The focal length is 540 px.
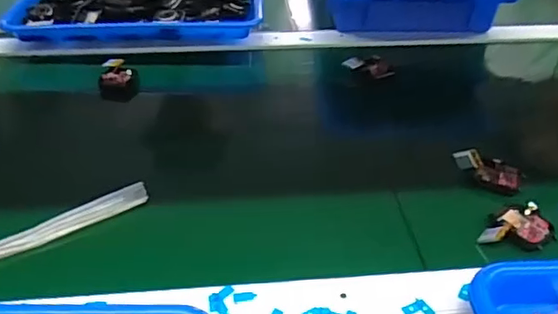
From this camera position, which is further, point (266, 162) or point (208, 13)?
point (266, 162)

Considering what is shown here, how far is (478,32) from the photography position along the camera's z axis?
75.4 centimetres

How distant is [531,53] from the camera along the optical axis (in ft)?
3.909

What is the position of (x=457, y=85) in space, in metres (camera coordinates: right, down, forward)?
(0.263, -0.104, 0.791)

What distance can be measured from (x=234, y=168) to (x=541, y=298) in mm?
835

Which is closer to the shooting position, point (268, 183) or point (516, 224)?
point (516, 224)

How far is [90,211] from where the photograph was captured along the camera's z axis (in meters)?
0.445

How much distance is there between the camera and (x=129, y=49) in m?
0.677

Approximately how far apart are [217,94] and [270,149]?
16.4 centimetres

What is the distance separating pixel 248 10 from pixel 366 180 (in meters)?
0.292

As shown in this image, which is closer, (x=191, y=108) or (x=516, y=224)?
(x=516, y=224)

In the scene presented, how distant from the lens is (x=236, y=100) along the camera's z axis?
3.708 ft

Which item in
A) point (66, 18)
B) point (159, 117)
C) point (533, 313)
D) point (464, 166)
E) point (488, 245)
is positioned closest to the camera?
point (533, 313)

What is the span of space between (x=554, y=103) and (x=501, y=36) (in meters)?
0.434

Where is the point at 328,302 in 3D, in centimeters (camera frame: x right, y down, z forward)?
(3.5, 10.4, 38.3)

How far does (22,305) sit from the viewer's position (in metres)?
0.359

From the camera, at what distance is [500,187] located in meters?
0.483

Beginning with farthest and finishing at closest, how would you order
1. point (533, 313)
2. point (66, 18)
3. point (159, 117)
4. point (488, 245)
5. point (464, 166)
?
point (159, 117) > point (66, 18) > point (464, 166) > point (488, 245) > point (533, 313)

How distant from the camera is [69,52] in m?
0.683

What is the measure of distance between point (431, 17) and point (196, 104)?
546 mm

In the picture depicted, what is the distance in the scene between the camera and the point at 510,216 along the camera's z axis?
45.7 centimetres

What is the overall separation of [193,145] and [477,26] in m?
0.624

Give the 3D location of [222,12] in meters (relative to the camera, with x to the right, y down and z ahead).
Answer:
(-0.076, -0.197, 0.731)
